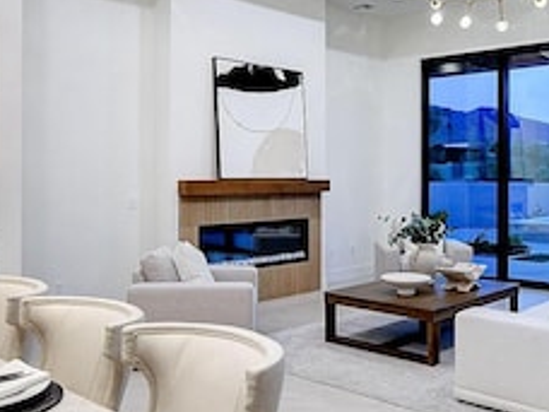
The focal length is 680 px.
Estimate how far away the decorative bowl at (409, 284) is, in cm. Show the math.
Edges: (380, 279), (432, 281)
True size ≈ 38.2 cm
Size in the image = √((432 − 380)² + (281 − 279)²) = 52 px
Depth = focal length × true size ÷ size in the image = 680 × 38.2 ÷ 52 = 499.5 cm
